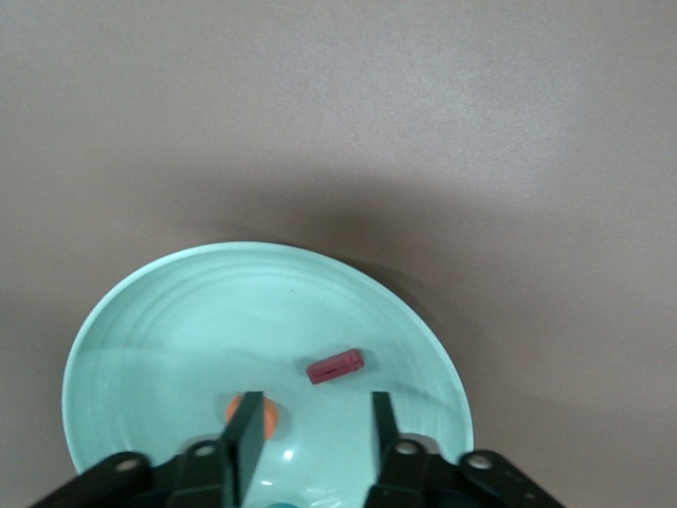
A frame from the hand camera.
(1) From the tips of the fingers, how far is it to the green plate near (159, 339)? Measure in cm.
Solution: Approx. 9.3 cm
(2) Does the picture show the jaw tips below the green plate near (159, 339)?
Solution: Yes
